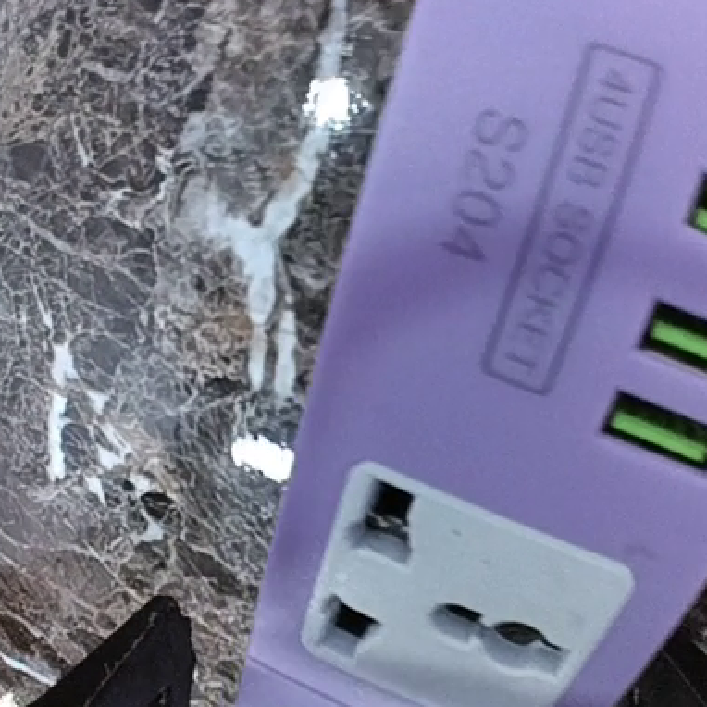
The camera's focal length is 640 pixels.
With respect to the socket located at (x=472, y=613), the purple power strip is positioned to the right in the frame.
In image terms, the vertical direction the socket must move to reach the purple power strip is up.
